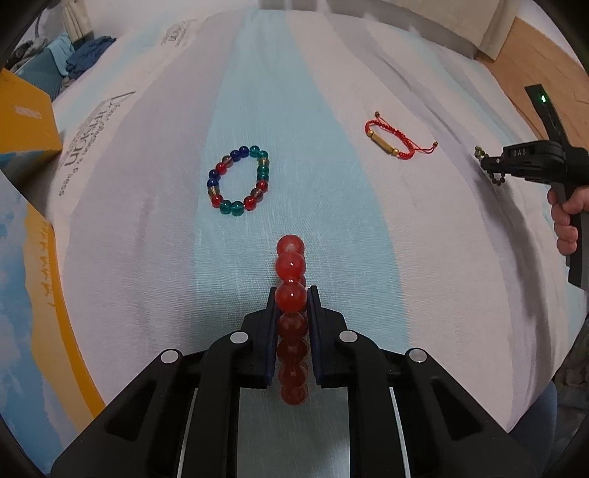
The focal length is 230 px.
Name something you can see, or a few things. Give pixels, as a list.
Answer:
- red bead bracelet (290, 264)
- multicoloured bead bracelet (240, 180)
- red cord bracelet (390, 142)

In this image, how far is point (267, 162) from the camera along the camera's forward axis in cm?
19.0

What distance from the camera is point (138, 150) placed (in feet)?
0.634

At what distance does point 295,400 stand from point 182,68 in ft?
1.719

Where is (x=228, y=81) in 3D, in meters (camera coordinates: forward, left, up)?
(0.274, 0.099, 0.247)

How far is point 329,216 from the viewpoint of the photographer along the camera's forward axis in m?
0.173

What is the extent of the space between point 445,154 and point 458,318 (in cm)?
21.3

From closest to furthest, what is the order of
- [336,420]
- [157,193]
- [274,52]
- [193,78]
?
[336,420] → [157,193] → [193,78] → [274,52]

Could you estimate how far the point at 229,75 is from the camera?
0.286m

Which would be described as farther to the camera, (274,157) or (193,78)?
(193,78)

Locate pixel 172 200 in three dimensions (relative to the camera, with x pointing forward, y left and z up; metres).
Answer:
(0.167, 0.100, 0.034)

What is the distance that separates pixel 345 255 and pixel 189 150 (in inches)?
6.92

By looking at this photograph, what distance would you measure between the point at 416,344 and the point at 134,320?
0.670 ft

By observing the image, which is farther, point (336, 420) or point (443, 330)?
point (443, 330)

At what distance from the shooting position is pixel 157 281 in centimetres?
13.8

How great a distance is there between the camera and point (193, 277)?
14.3 cm

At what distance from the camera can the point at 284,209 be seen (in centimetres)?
17.3

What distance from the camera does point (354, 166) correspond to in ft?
0.660
